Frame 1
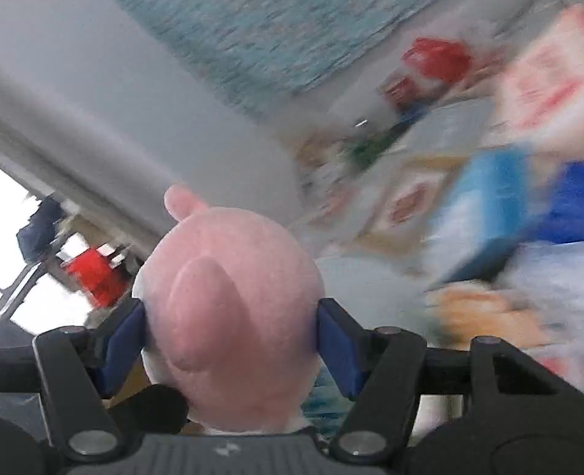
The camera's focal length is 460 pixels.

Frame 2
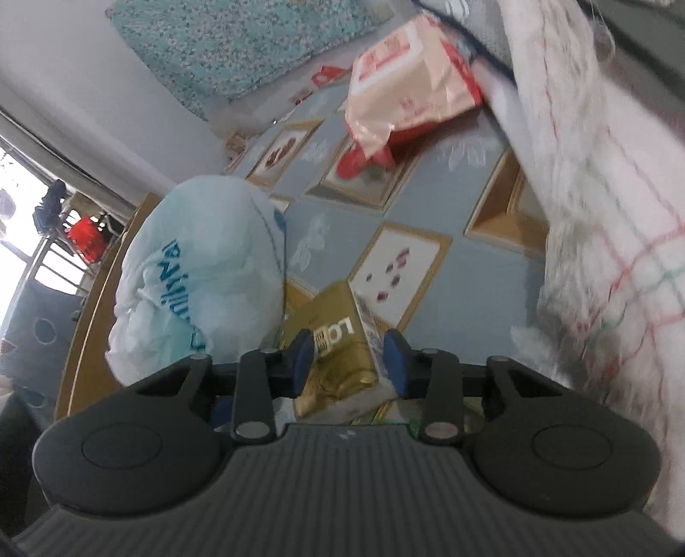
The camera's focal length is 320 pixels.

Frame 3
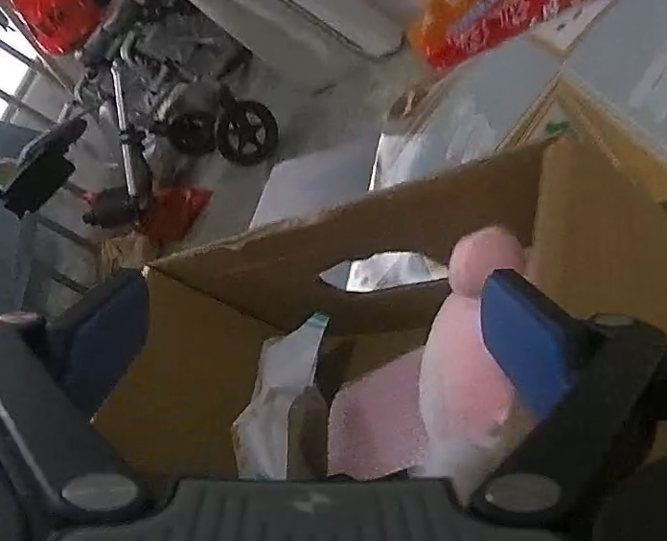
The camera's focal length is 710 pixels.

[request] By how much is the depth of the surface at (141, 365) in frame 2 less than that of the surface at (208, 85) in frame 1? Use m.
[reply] 1.789 metres
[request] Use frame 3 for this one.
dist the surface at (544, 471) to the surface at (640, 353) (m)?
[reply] 0.030 metres
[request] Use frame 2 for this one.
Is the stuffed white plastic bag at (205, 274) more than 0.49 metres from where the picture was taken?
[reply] no
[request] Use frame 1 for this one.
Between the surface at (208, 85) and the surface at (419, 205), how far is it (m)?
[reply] 1.753 metres
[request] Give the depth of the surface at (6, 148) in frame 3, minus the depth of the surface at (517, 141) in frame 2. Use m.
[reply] 2.251 metres
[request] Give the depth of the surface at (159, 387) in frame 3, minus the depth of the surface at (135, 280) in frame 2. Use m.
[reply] 0.179 metres
